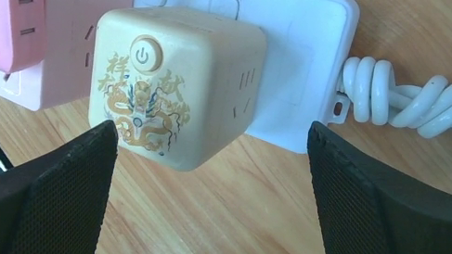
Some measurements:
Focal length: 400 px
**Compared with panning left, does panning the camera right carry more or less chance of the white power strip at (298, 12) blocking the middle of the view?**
More

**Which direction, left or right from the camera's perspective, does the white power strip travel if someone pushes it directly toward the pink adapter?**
Left

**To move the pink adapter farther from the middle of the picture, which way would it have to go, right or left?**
Left

